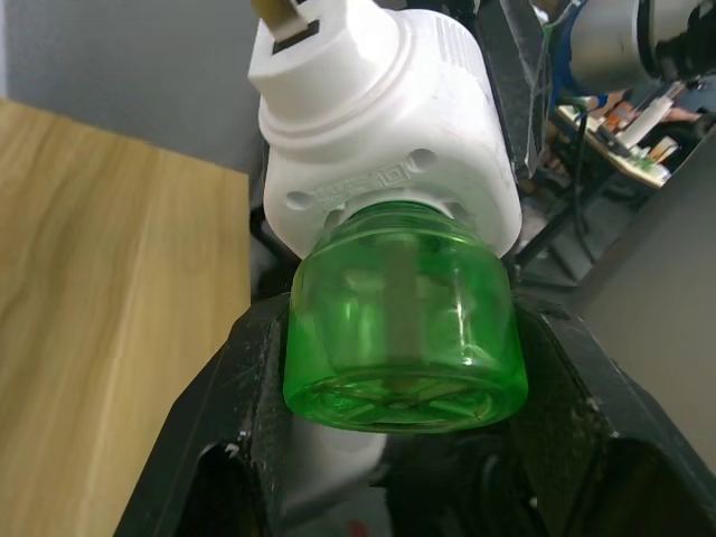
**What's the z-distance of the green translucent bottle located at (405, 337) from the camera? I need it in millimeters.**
66

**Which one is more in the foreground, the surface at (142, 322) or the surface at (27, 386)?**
surface at (27, 386)

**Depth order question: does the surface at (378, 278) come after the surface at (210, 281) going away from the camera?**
No

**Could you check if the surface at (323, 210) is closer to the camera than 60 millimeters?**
No

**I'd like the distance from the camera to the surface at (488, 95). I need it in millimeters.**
92

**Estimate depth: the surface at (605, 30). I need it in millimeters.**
270

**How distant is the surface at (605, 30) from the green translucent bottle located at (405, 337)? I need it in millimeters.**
297

